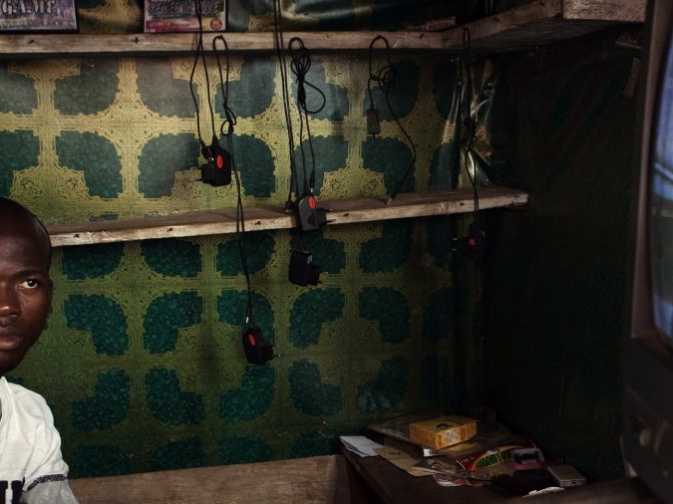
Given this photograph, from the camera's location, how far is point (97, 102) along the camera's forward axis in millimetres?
3294

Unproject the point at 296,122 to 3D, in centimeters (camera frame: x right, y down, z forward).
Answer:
(-15, -50, 342)

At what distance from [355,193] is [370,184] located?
0.07m

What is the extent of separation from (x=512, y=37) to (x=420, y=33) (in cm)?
41

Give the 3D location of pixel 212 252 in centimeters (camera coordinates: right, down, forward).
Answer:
(-48, 0, 345)

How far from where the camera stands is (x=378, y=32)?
3.07 meters

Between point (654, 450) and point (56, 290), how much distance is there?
2733mm

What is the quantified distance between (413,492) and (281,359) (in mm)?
888

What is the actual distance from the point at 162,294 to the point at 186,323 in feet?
0.49

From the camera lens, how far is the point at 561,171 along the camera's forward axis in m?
2.94

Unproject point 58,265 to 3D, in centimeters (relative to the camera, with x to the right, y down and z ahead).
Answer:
(-105, 5, 335)

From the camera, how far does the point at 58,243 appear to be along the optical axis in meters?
2.95

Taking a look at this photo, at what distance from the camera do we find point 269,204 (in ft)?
11.3

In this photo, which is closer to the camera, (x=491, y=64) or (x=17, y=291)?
(x=17, y=291)

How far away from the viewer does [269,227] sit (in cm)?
308

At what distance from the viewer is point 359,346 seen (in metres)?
3.62

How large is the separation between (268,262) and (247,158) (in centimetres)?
42

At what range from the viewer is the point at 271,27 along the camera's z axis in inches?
131

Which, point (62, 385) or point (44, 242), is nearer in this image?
point (44, 242)

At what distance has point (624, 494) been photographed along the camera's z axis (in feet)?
3.58

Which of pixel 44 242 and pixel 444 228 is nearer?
pixel 44 242
